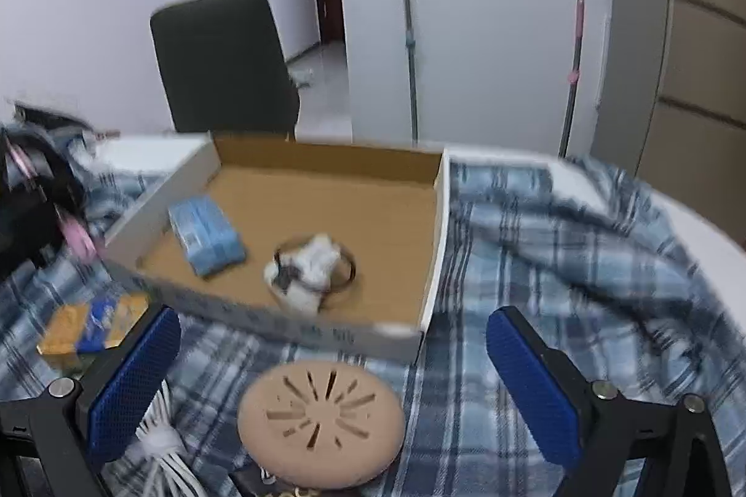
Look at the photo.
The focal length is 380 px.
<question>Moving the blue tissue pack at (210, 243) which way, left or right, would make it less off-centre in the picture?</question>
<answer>right</answer>
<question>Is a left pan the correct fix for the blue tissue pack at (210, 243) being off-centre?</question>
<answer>yes</answer>
